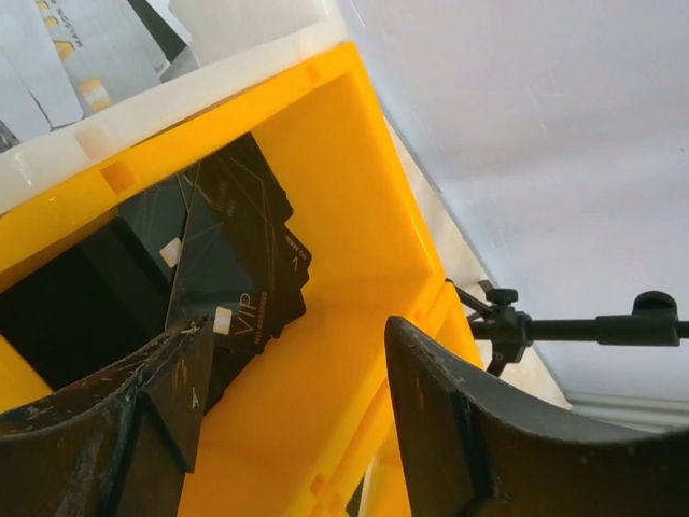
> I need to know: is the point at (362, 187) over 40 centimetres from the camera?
No.
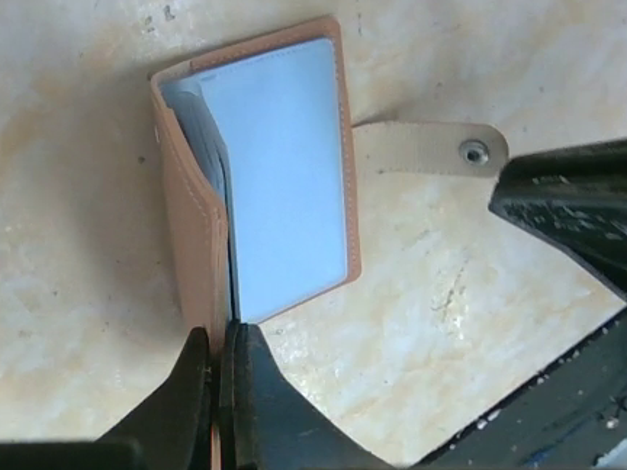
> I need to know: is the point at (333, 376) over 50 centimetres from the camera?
No.
